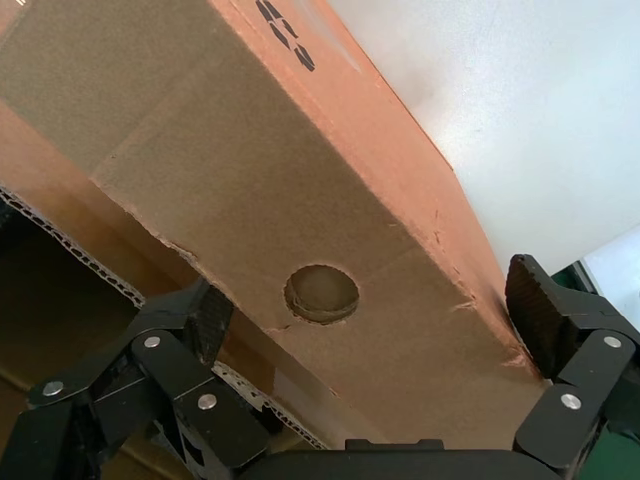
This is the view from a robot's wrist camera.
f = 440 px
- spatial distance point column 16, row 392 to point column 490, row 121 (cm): 44
